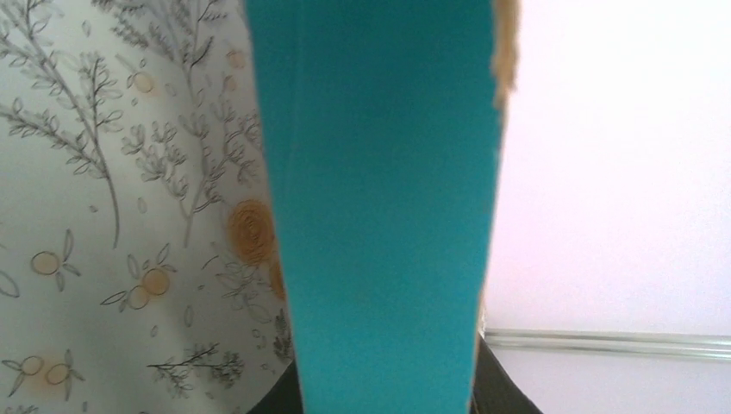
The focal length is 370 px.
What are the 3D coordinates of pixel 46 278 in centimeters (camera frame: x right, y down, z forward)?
(-11.3, 2.4, 12.9)

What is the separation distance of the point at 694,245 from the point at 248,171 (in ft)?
2.131

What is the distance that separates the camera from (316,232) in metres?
0.051

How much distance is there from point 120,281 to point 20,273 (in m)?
0.032

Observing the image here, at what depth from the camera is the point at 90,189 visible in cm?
14.4

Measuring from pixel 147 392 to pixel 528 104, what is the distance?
1.810 feet

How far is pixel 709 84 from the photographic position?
0.445 m

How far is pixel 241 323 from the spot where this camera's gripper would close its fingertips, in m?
0.131

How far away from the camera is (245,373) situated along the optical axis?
0.657 ft

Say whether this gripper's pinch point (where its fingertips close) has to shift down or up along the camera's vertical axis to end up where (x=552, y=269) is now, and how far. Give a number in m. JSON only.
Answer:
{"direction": "down", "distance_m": 0.071}

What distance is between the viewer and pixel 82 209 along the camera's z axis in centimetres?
14.1

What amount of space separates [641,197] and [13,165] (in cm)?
66.9

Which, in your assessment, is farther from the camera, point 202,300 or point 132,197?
point 202,300

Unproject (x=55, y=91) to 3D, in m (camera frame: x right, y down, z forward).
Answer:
(-0.119, -0.045, 0.140)

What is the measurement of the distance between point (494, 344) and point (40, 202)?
0.785 m

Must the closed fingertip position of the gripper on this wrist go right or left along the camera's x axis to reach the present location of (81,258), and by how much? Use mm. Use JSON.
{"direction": "left", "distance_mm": 110}

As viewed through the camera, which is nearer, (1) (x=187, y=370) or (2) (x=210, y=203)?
(1) (x=187, y=370)

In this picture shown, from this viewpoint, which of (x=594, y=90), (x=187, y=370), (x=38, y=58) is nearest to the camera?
(x=38, y=58)

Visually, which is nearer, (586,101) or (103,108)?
(103,108)

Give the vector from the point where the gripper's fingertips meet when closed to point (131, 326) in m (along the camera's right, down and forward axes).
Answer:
(-0.099, 0.014, 0.056)

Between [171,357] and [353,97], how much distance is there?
168mm

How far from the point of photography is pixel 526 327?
746 mm

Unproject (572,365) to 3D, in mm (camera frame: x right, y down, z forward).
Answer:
(374, 281, 666)

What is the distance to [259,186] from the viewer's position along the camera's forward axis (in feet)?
0.741

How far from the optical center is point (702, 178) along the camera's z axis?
0.497m

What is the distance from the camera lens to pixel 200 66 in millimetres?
200

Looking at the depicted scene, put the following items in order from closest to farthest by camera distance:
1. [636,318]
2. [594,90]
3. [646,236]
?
[594,90], [646,236], [636,318]
